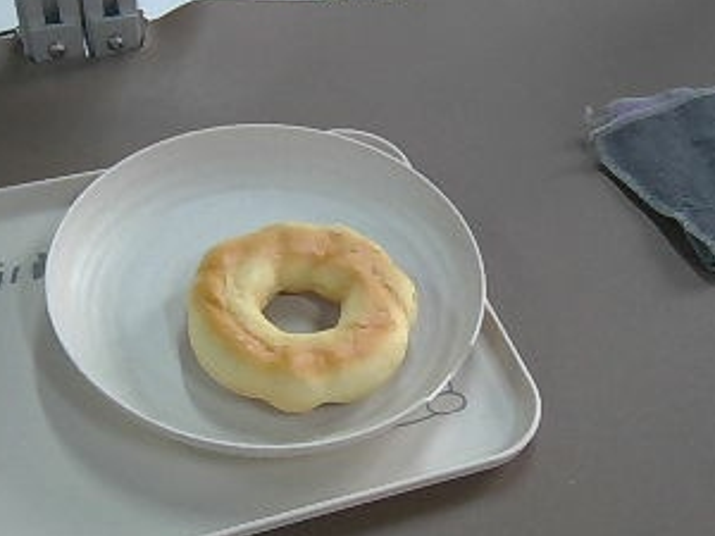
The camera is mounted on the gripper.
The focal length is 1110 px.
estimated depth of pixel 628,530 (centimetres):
46.4
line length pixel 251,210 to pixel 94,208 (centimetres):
7.9
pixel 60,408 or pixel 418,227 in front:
pixel 60,408
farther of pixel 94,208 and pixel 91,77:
pixel 91,77
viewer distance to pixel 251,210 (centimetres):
56.8
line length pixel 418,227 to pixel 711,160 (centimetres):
18.4
